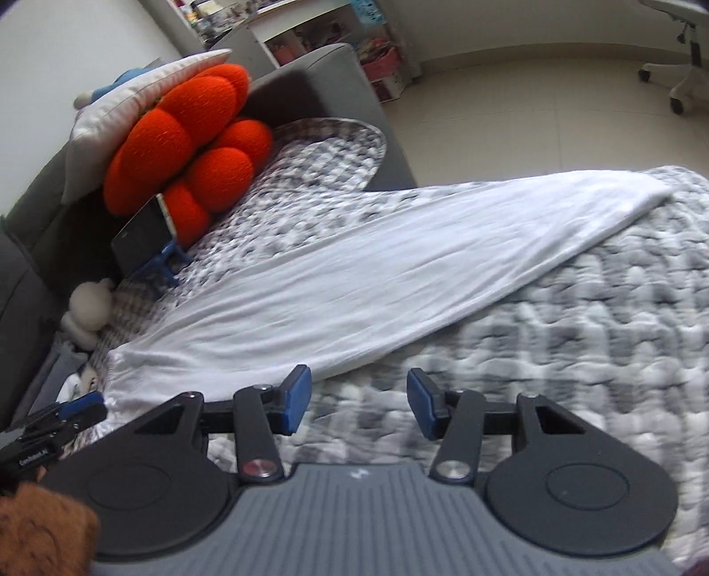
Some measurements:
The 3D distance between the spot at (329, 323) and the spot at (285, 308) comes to 5.4 centimetres.
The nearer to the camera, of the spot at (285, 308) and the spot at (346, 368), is the spot at (346, 368).
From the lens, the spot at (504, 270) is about 19.6 centimetres away.
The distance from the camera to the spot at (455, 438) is 6.6 centimetres.
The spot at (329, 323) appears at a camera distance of 24.3 centimetres.
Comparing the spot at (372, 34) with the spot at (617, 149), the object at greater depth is the spot at (372, 34).
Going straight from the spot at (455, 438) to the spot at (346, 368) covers 15.0 centimetres.
